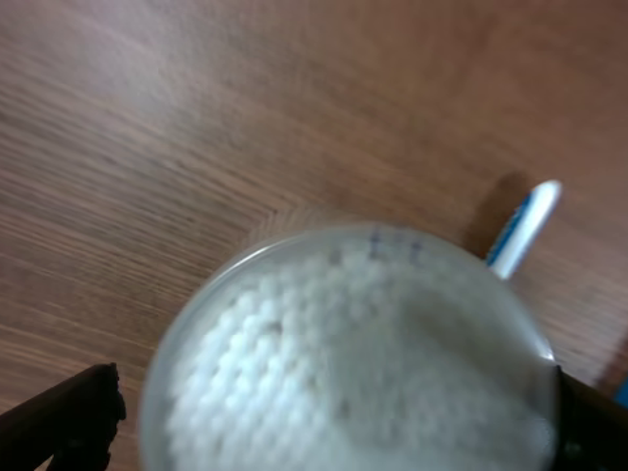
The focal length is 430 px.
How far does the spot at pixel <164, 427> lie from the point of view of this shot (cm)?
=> Looks like 8.0 cm.
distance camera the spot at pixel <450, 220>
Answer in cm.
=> Approximately 16.1 cm.
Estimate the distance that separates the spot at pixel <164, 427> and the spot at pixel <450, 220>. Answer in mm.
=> Approximately 122 mm.
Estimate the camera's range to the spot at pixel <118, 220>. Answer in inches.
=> Approximately 6.0 in.
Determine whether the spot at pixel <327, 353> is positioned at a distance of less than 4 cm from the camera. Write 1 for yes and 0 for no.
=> 0
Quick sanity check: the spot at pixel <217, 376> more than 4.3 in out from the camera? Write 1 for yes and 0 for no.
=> 0
